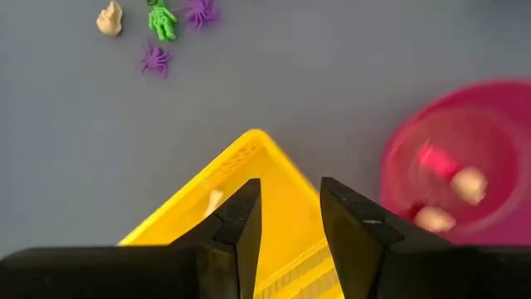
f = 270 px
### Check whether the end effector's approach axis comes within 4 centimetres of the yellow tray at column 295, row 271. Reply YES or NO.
NO

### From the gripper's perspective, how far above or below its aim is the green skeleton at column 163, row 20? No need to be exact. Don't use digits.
seven centimetres up

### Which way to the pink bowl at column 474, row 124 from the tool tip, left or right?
right

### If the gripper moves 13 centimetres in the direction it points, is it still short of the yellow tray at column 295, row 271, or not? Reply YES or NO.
NO

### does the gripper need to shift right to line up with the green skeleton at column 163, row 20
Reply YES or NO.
NO

